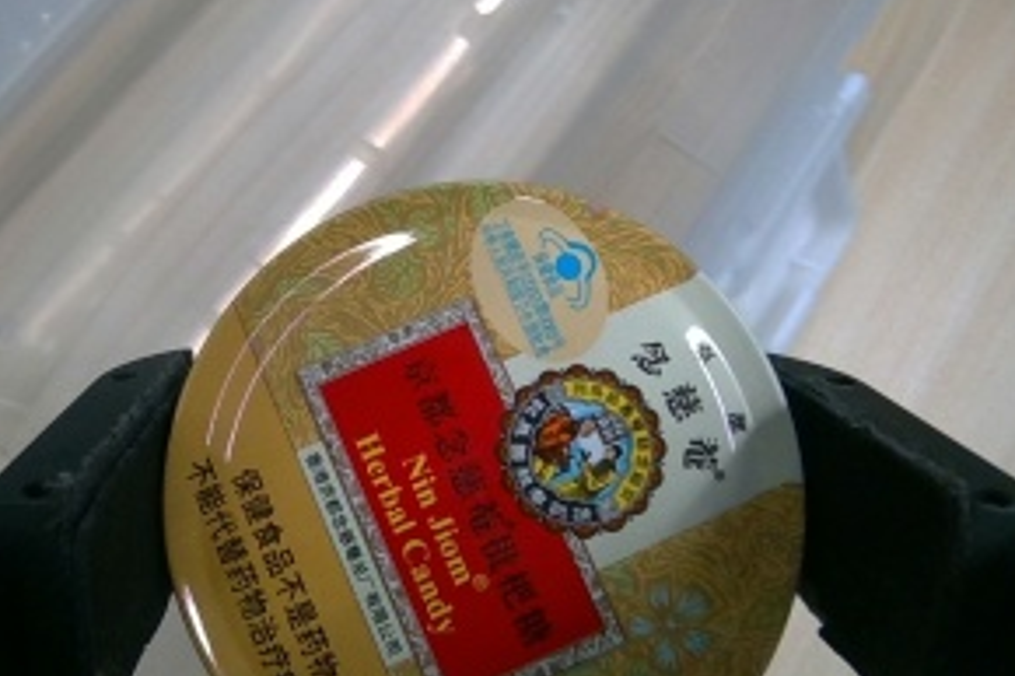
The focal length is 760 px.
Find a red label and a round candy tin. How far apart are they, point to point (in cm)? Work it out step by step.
Red label: pixel (488, 569), depth ≈ 7.7 cm
Round candy tin: pixel (488, 499), depth ≈ 7.8 cm
Offset across the image ≈ 0.7 cm
Depth offset = 7.8 − 7.7 = 0.1 cm
Straight-line distance = √(offset across the image² + depth offset²) = √(0.7² + 0.1²) = 0.7 cm
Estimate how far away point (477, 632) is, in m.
0.077
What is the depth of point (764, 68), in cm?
27.0
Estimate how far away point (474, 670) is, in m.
0.077
